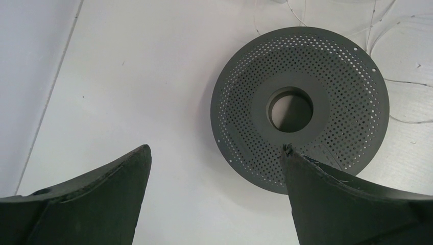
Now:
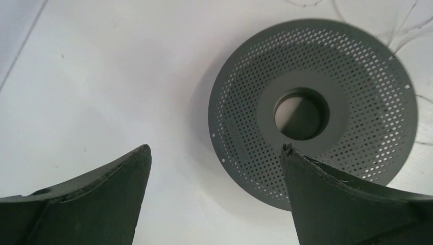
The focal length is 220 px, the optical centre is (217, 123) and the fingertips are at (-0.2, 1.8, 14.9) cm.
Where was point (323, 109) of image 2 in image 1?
[309, 102]
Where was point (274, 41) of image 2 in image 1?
[255, 52]
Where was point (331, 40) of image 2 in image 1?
[302, 43]
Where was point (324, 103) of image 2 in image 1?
[307, 97]
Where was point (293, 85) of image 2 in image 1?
[278, 86]
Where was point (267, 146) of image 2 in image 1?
[265, 142]
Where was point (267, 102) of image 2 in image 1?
[259, 105]
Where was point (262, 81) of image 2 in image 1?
[251, 88]
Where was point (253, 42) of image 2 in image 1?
[237, 57]
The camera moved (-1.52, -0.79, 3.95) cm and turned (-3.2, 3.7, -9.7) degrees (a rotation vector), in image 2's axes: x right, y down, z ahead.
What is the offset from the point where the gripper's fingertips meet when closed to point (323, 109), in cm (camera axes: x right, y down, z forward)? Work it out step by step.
Match in image 1: (309, 102)
Lens distortion: small
Corrected for the turn = (309, 102) rotated by (3.2, -3.7, 9.7) degrees = (296, 105)
Disparity in x = 296 - 323 = -27 px
Pixels from centre = 296 - 217 = 79 px
Depth = (focal length · move right - pixels from centre · move ahead) / disparity = (220 · (-1.52) - 79 · 3.95) / (-27) = (-334.4 - 312.05) / (-27) = -646.45 / (-27) = 23.9 cm
Right of the camera = (x - centre x) · depth / focal length = (323 - 217) · 23.9 / 220 = 11.5 cm
Down from the camera = (y - centre y) · depth / focal length = (109 - 123) · 23.9 / 220 = -1.5 cm
Offset = (right, down, depth) - fingertips = (11.5, -1.5, 23.9) - (-0.2, 1.8, 14.9) = (11.7, -3.3, 9.0) cm
Would closing now pinch that exact spot? no
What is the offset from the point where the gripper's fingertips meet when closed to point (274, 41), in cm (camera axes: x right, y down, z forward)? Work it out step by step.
Match in image 1: (255, 52)
Lens distortion: small
Corrected for the turn = (255, 52) rotated by (3.2, -3.7, 9.7) degrees = (254, 45)
Disparity in x = 254 - 274 = -20 px
Pixels from centre = 254 - 217 = 37 px
Depth = (focal length · move right - pixels from centre · move ahead) / disparity = (220 · (-1.52) - 37 · 3.95) / (-20) = (-334.4 - 146.15) / (-20) = -480.55 / (-20) = 24.0 cm
Right of the camera = (x - centre x) · depth / focal length = (274 - 217) · 24.0 / 220 = 6.2 cm
Down from the camera = (y - centre y) · depth / focal length = (41 - 123) · 24.0 / 220 = -8.9 cm
Offset = (right, down, depth) - fingertips = (6.2, -8.9, 24.0) - (-0.2, 1.8, 14.9) = (6.4, -10.7, 9.1) cm
Would closing now pinch that exact spot? no
